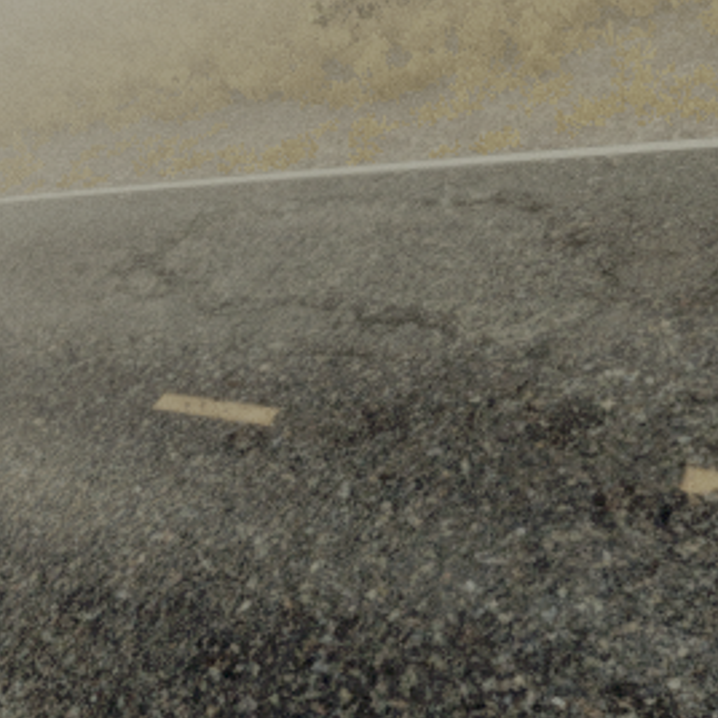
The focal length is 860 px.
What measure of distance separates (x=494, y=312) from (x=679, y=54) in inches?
167

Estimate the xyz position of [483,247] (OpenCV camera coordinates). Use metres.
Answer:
(1.15, -1.00, 7.59)

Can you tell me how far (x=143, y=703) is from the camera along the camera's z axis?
5822 millimetres

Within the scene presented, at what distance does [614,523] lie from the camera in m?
4.94

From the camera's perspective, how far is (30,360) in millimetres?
9983

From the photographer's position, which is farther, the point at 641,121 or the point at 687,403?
the point at 641,121

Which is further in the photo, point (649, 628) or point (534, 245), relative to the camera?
point (534, 245)

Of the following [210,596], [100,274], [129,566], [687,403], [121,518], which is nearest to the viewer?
[687,403]

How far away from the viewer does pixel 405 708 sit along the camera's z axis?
4828 millimetres

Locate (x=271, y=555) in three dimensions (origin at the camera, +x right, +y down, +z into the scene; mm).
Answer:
(-566, 1369, 6129)

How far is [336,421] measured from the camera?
6.79 meters

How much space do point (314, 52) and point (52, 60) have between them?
33.8 feet

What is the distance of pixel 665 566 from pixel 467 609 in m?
1.19

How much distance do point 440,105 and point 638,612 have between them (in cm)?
738

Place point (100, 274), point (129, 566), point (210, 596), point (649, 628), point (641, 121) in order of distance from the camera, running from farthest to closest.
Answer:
point (100, 274) → point (641, 121) → point (129, 566) → point (210, 596) → point (649, 628)

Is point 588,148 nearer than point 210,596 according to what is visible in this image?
No

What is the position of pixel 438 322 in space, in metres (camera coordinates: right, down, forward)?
(0.69, -0.31, 7.09)

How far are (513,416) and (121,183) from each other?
9306 millimetres

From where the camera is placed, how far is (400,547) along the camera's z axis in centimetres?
561

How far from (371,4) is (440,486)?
1011 centimetres

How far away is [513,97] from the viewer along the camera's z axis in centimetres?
986

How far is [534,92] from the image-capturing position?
946 cm

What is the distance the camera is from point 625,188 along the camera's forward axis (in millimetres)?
7289
